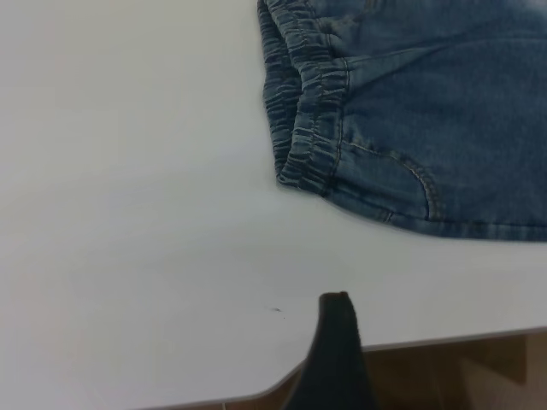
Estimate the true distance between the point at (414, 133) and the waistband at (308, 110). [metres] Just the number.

0.093

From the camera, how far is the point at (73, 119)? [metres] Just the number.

0.490

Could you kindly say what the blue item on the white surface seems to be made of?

Denim fabric

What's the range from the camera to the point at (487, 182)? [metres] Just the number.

0.438

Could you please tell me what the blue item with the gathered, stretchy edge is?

A garment, probably shorts or trousers

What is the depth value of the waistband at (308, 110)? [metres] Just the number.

0.445

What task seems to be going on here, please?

Probably folding or handling clothing

